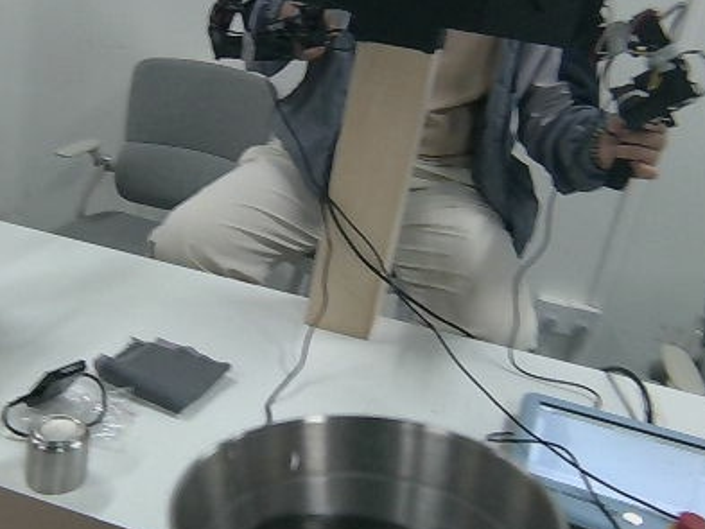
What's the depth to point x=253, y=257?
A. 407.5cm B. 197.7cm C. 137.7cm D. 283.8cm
C.
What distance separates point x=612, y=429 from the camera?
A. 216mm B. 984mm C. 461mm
B.
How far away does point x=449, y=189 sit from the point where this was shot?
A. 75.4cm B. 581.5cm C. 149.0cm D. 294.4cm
C.
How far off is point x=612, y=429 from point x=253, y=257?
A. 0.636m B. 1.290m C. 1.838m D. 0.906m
A.
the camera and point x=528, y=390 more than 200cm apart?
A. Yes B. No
B.
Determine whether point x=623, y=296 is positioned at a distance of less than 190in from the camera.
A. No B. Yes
B.
